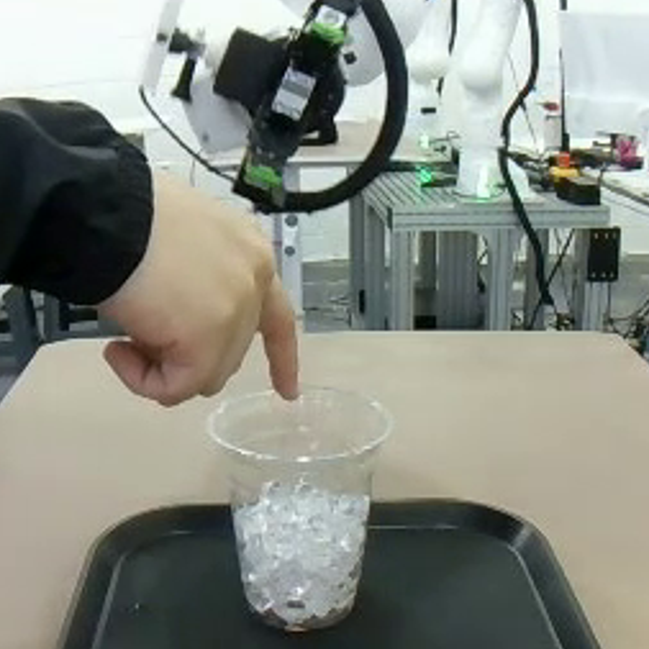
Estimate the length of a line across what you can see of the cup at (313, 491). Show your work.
Real span ~ 11.7 cm
Endpoints: (293, 399), (341, 617)
Apparent span = sqrt((341 - 293)**2 + (617 - 399)**2) = 223 px
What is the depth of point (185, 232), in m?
0.37
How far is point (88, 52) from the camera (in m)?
3.76
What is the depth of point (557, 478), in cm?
61.9
